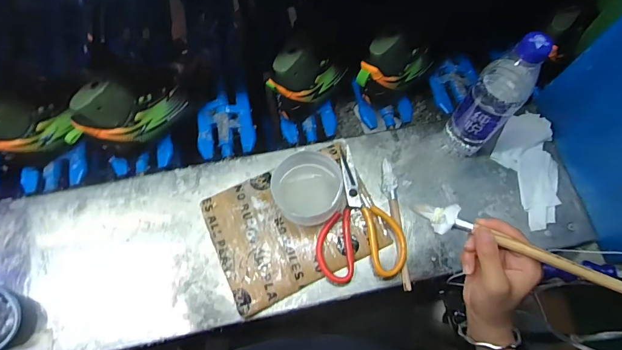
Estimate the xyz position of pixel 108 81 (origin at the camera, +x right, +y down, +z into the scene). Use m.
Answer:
(-0.281, -0.130, 0.509)

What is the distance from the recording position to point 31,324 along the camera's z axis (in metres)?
0.49

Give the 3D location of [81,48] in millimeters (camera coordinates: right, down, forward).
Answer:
(-426, -236, 682)

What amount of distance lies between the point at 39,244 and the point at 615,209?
0.89 meters

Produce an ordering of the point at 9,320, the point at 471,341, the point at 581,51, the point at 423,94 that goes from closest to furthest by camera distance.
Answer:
the point at 471,341 < the point at 9,320 < the point at 581,51 < the point at 423,94

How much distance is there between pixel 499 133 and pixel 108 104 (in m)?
0.61

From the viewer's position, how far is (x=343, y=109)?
757 mm

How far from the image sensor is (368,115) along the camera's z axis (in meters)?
0.65

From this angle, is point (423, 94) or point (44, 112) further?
point (423, 94)

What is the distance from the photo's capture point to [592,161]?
0.58 meters

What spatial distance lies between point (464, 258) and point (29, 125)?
61.9 centimetres

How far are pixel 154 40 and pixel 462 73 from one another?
22.93 inches

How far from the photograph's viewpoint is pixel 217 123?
629 millimetres

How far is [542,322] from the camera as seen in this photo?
0.54m

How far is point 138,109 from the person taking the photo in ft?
1.80

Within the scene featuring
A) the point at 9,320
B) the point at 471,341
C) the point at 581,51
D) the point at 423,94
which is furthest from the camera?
the point at 423,94

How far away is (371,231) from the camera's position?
0.52 m

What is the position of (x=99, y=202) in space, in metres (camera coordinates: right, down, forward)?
(-0.315, 0.041, 0.549)

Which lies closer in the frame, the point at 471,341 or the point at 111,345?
the point at 471,341

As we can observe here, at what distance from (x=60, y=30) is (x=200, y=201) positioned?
1.513 ft

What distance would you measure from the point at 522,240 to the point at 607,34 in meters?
0.34

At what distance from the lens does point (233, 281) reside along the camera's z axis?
49.7 centimetres
